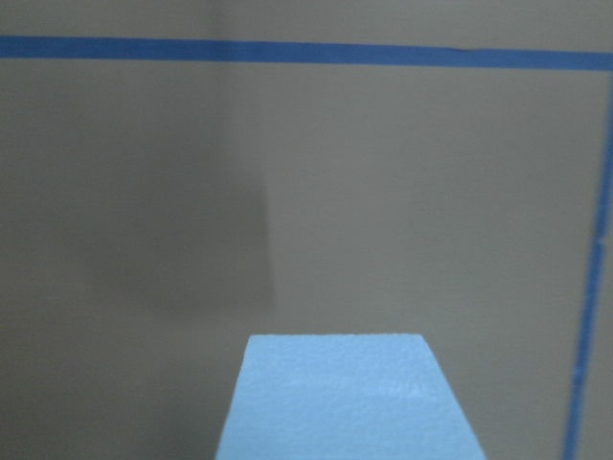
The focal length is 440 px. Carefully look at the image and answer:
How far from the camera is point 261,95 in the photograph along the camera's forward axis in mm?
222

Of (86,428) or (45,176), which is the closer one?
(45,176)

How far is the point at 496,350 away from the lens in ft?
0.87

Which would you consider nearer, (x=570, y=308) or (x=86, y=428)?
(x=86, y=428)

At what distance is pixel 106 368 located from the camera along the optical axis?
23.5cm

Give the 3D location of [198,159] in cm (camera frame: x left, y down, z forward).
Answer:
(5.4, -3.6, 22.4)

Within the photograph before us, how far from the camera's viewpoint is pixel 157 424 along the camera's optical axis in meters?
0.24

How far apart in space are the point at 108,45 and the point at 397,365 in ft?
0.63

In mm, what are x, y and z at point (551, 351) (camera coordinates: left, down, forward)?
(-149, 73, 270)

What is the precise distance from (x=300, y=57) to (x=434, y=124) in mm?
79

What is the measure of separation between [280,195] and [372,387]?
130mm

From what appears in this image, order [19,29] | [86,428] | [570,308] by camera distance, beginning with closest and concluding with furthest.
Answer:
[19,29] < [86,428] < [570,308]

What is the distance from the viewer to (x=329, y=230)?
0.24m

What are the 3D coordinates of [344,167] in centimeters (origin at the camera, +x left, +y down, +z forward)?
(-2.0, -3.4, 23.4)

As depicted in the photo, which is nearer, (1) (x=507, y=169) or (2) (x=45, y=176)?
(2) (x=45, y=176)

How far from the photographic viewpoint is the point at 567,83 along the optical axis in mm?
243

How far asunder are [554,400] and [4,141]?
0.34m

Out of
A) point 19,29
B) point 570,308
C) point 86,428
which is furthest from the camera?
point 570,308

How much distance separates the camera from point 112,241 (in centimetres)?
22.4

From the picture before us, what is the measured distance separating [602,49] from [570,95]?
30 millimetres

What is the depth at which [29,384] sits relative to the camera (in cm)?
23.1

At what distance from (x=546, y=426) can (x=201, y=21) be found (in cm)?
30.8

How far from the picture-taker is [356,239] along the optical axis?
0.24m
